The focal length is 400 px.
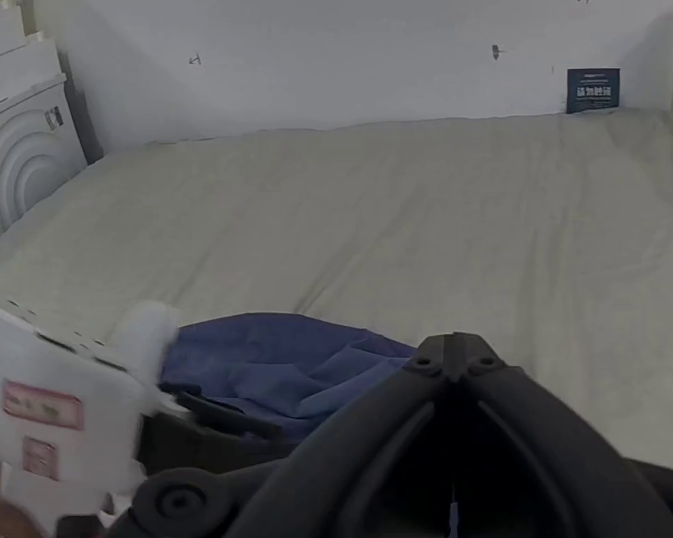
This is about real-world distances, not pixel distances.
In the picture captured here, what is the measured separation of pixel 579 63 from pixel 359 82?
0.675m

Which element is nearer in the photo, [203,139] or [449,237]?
[449,237]

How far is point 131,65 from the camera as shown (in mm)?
1252

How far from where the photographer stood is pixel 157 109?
52.48 inches

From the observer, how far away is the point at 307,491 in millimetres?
61

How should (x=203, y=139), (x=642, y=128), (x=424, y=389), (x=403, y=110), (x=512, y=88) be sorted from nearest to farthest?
(x=424, y=389) < (x=642, y=128) < (x=512, y=88) < (x=403, y=110) < (x=203, y=139)

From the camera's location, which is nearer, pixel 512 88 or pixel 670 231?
pixel 670 231

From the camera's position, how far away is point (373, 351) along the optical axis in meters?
0.448

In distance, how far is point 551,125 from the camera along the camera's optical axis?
841mm

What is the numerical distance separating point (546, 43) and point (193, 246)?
1.045 meters

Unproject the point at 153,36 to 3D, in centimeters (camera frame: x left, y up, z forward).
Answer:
(69.7, 74.2, 116.5)

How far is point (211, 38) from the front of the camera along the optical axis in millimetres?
1122

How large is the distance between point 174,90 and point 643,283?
1.458m

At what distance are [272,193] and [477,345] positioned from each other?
0.749 meters

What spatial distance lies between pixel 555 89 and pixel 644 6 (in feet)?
1.293

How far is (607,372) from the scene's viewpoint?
13.32 inches

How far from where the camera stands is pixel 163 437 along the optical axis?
18.2 cm

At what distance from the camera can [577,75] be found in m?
0.904

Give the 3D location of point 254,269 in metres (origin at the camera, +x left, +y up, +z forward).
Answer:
(0.127, -0.003, 0.616)

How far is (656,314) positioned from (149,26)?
5.185 ft

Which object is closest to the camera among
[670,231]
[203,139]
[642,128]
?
[670,231]

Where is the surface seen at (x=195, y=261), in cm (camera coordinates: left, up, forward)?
(23.9, 0.4, 66.3)
